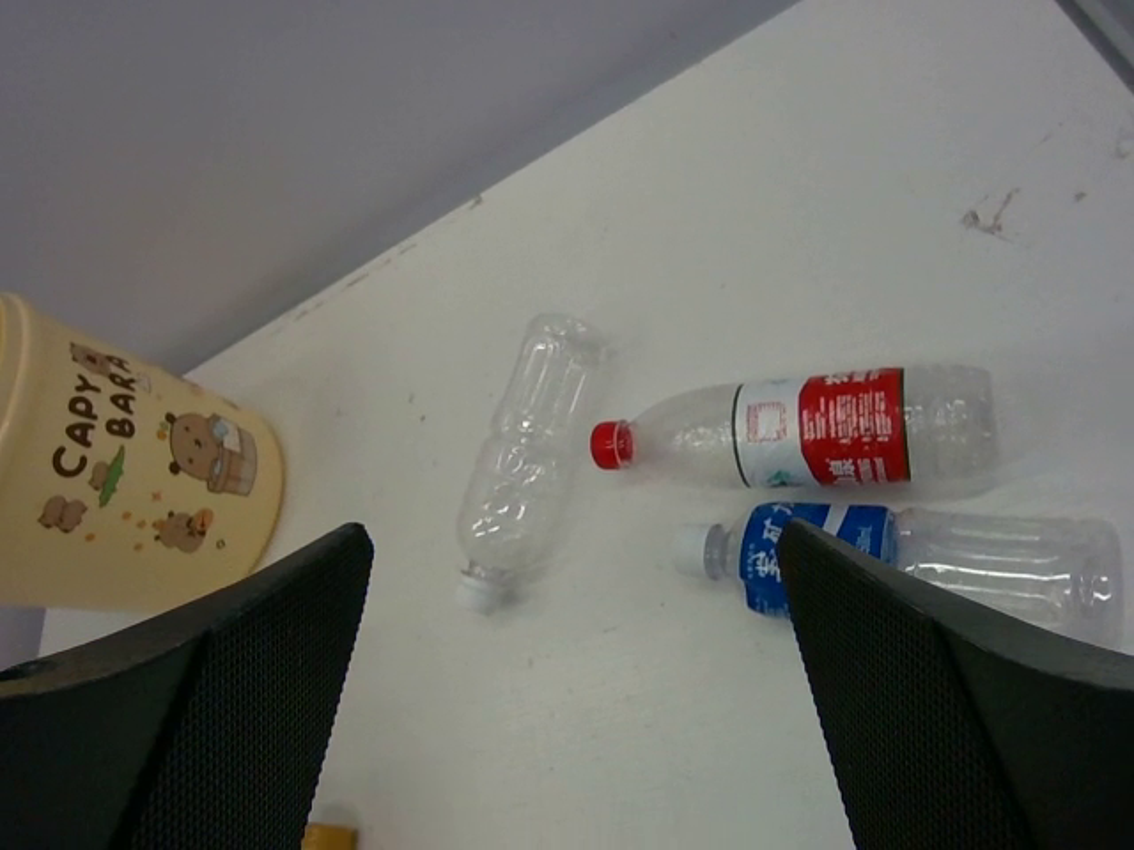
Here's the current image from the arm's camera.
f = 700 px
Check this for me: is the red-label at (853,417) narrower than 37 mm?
no
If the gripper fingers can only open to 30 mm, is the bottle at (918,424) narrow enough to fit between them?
no
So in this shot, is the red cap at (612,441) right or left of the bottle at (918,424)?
left
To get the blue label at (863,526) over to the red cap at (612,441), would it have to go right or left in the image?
left
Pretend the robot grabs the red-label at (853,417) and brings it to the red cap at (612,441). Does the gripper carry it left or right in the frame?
left
